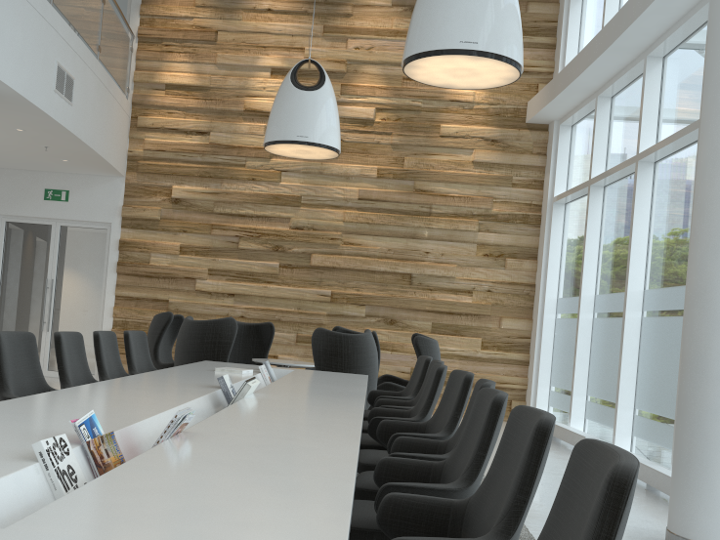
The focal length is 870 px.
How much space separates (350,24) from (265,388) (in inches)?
342

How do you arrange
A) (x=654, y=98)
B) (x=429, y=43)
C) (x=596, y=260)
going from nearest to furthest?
(x=429, y=43)
(x=654, y=98)
(x=596, y=260)

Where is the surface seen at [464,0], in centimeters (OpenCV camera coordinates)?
(71, -185, 609)

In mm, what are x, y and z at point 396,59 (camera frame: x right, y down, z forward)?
(519, -3060, 12801)

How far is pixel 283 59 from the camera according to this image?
12875mm

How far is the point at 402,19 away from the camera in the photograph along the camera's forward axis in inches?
505

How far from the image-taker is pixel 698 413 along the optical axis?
513 cm

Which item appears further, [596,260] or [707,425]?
[596,260]

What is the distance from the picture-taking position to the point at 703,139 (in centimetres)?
539

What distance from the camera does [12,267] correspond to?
1306 cm

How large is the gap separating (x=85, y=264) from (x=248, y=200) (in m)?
2.69

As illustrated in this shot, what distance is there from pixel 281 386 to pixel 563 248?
24.1 feet

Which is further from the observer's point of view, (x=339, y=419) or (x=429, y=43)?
(x=429, y=43)

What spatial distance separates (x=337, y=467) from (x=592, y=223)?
861cm

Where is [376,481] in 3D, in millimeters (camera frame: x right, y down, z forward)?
(72, 914, 3699)

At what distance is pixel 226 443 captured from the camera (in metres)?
2.91

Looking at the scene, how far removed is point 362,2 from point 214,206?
369 centimetres

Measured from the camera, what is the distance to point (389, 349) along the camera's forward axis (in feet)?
41.0

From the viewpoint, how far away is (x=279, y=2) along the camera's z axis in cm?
1294

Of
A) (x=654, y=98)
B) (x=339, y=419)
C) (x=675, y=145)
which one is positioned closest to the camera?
(x=339, y=419)

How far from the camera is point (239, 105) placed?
42.3ft

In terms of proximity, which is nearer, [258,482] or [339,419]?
[258,482]

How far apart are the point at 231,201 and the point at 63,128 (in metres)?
3.45
